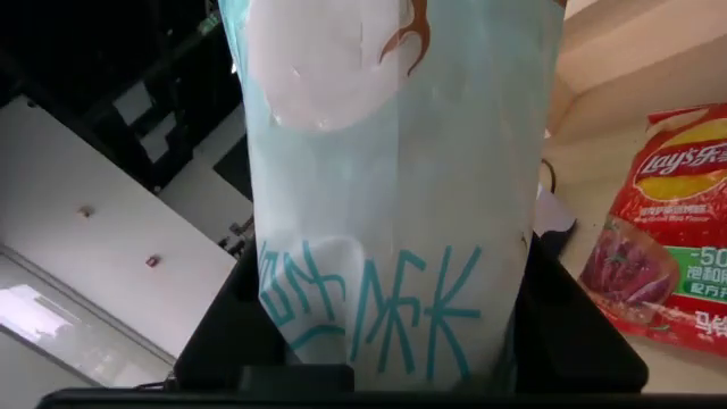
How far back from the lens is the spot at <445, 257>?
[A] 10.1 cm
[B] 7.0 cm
B
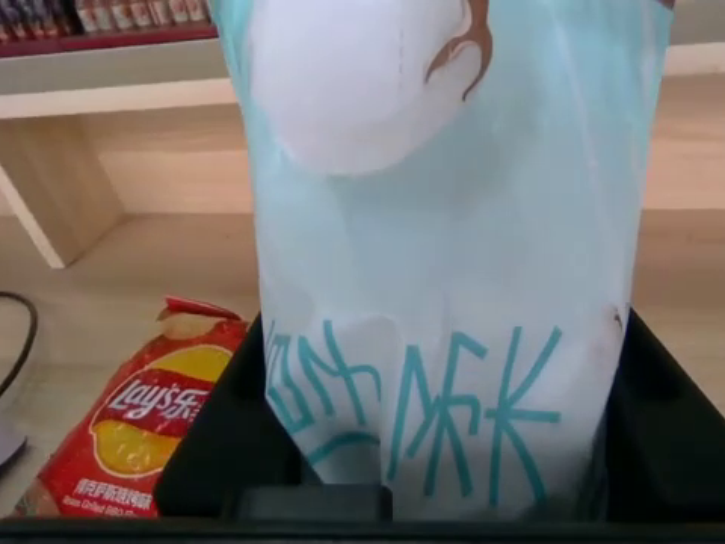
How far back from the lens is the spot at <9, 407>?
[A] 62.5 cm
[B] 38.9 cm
B
